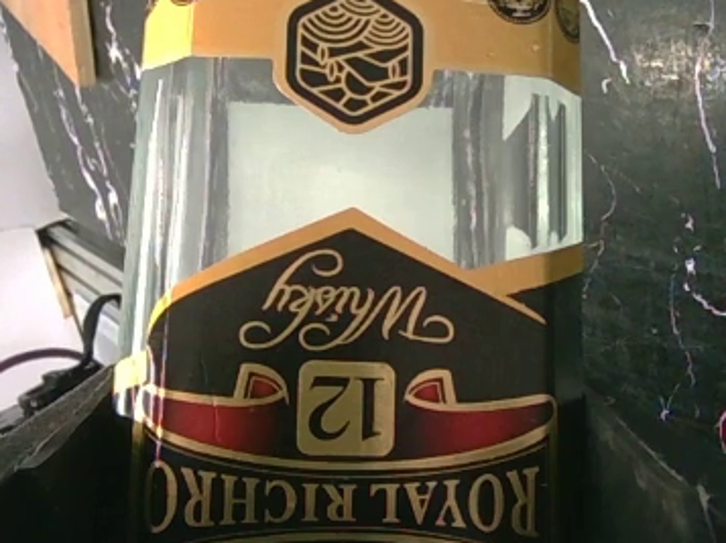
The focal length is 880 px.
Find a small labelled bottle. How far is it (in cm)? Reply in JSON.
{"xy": [350, 371], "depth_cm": 10.7}
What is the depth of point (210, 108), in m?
0.113
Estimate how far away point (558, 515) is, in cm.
11.0
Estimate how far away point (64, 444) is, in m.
0.104
